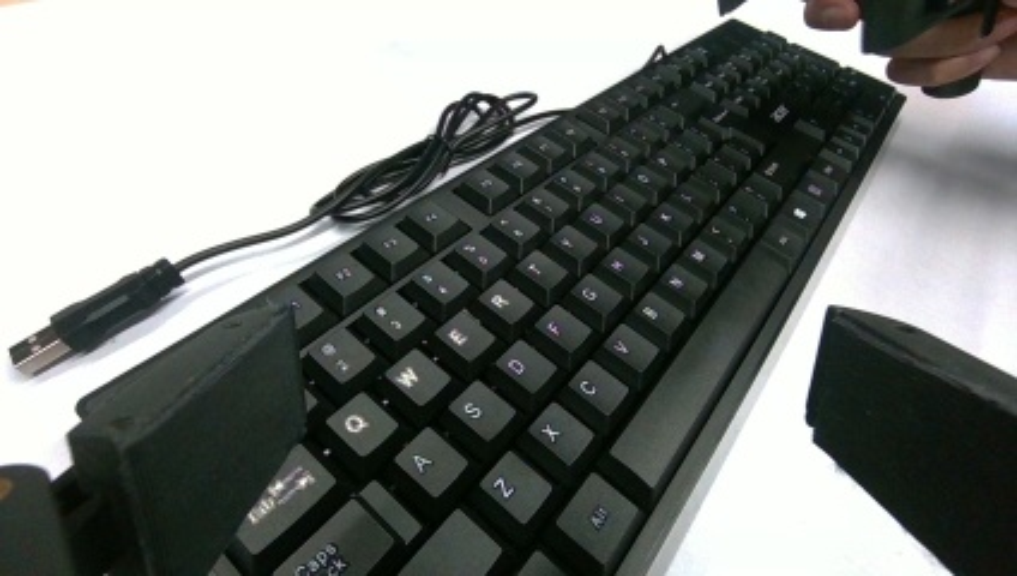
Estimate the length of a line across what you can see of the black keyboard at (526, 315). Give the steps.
Physical size: about 12.9 cm
Edges: (368, 229), (726, 424)
Size in the image = sqrt((726 - 368)^2 + (424 - 229)^2) = 408 px
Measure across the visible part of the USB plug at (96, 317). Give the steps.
Physical size: about 1.3 cm
Edges: (87, 300), (107, 338)
Size in the image = sqrt((107 - 87)^2 + (338 - 300)^2) = 43 px
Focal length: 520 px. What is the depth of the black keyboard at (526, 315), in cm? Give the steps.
Depth = focal length * physical size / size in the image = 520 * 12.9 / 408 = 16.4 cm
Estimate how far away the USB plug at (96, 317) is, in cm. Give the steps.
Depth = focal length * physical size / size in the image = 520 * 1.3 / 43 = 15.7 cm
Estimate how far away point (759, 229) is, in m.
0.216
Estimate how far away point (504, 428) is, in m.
0.136
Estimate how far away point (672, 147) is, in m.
0.239
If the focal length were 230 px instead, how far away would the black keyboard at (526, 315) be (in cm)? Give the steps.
Depth = focal length * physical size / size in the image = 230 * 12.9 / 408 = 7.3 cm
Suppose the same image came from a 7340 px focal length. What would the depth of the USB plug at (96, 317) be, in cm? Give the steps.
Depth = focal length * physical size / size in the image = 7340 * 1.3 / 43 = 221.9 cm
